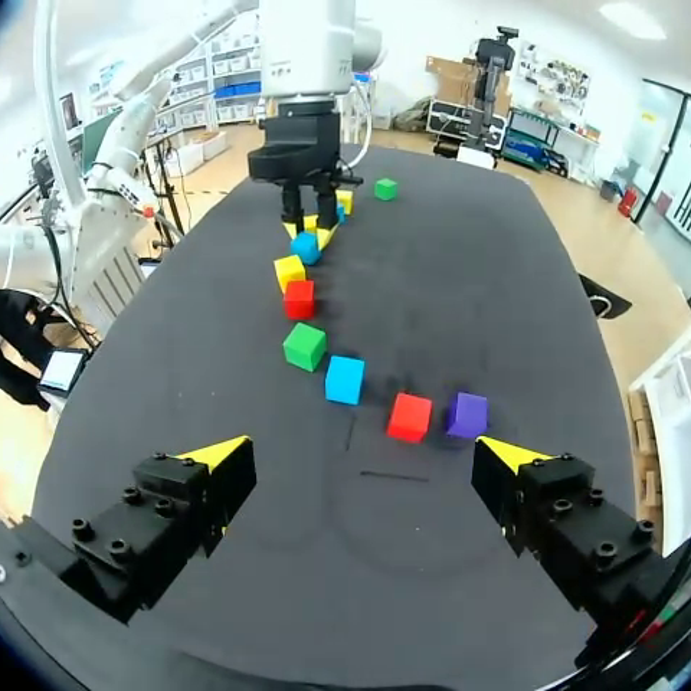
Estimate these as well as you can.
Query: Suppose the yellow cube near <290, 269> and the purple cube near <467, 423> switched positions. On which side of the yellow cube near <290, 269> would the purple cube near <467, 423> then be, left or right? Answer in JSON.
Result: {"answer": "left"}
Query: After releasing the purple cube near <467, 423>, which way in the camera image should the wrist move to get to the green cube near <305, 344>, left or right? Answer in JSON.
Result: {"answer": "left"}
Query: If this photo were flipped vertically, which side of the red cube near <412, 413> would the green cube near <305, 344> appear on, right or left? Answer in JSON.
Result: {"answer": "left"}
